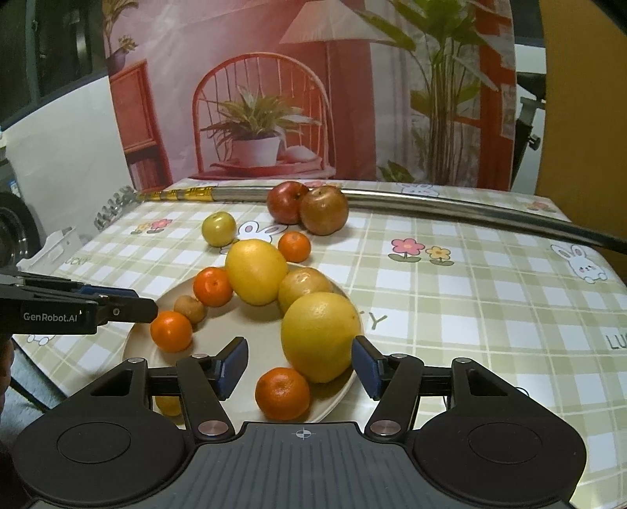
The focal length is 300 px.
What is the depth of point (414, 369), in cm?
8.6
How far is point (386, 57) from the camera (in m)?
0.540
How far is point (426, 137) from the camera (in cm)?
63.7
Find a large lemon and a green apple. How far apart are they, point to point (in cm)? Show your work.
Large lemon: at (255, 267), depth ≈ 24.9 cm
Green apple: at (218, 227), depth ≈ 36.5 cm
Offset across the image ≈ 8.7 cm
Depth offset = 36.5 − 24.9 = 11.6 cm
Distance = √(offset across the image² + depth offset²) = √(8.7² + 11.6²) = 14.5 cm
